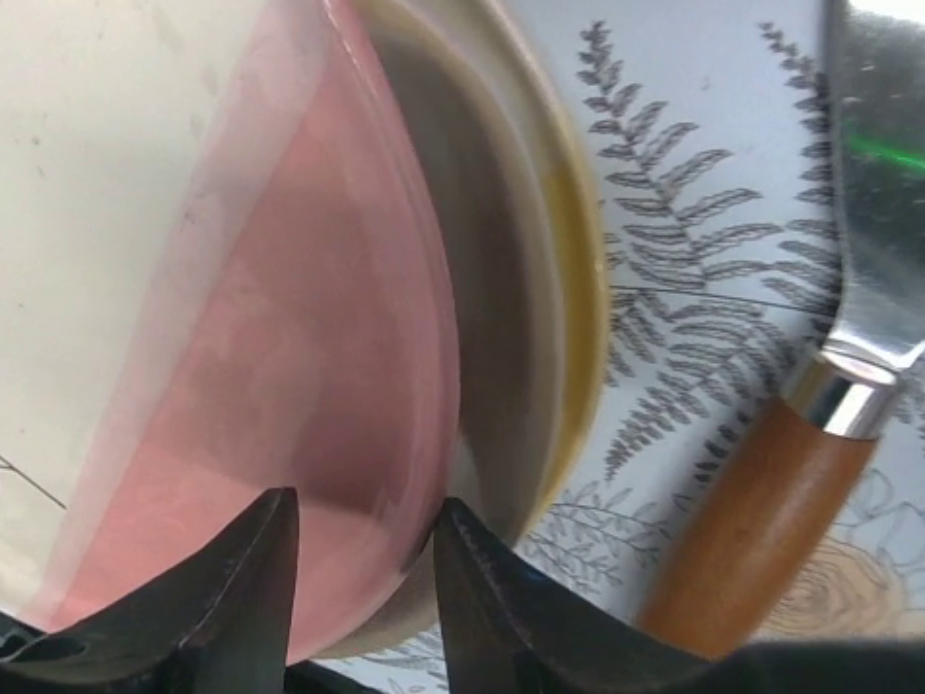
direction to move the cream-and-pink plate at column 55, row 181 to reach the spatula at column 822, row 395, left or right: right
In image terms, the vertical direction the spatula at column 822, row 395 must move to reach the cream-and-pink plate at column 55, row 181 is up.
